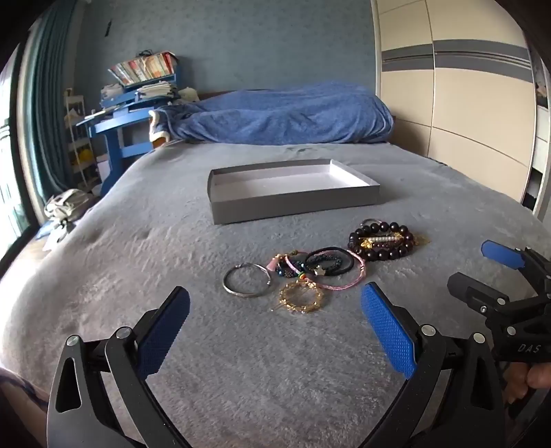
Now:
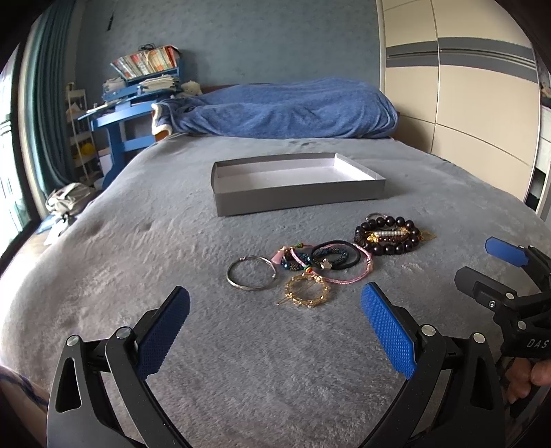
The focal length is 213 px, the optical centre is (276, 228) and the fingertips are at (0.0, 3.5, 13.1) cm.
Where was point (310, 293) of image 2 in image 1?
[304, 299]
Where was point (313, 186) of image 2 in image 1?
[309, 193]
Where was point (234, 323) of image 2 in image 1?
[230, 328]
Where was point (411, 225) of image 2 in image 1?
[404, 231]
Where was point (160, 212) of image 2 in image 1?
[158, 220]
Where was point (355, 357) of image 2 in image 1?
[347, 361]
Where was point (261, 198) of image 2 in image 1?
[257, 206]
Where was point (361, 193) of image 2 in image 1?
[357, 199]
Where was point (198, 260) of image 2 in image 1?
[195, 268]
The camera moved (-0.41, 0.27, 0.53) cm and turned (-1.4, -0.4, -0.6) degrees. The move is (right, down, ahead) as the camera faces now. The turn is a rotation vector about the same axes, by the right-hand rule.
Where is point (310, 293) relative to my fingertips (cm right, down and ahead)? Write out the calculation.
In image 1: (304, 299)
Lens distortion: small
Without the rotation = (304, 299) rotated by (1.4, 0.4, 0.6) degrees = (305, 294)
Parallax in x = 305 − 310 = -5 px, too small to triangulate
Depth ≈ 17.9 cm
Right of the camera ≈ 3.1 cm
Down from the camera ≈ 5.8 cm
Offset = (right, down, depth) − fingertips = (3.1, 5.8, 17.9) − (0.0, 3.5, 13.1) = (3.1, 2.3, 4.8) cm
Is that point where the fingertips would close? no
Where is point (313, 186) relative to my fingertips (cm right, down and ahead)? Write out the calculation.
In image 1: (309, 193)
Lens distortion: small
Without the rotation = (309, 193) rotated by (1.4, 0.4, 0.6) degrees = (311, 188)
Parallax in x = 311 − 313 = -2 px, too small to triangulate
Depth ≈ 30.0 cm
Right of the camera ≈ 5.5 cm
Down from the camera ≈ -6.1 cm
Offset = (right, down, depth) − fingertips = (5.5, -6.1, 30.0) − (0.0, 3.5, 13.1) = (5.5, -9.6, 16.9) cm
Is that point where the fingertips would close? no
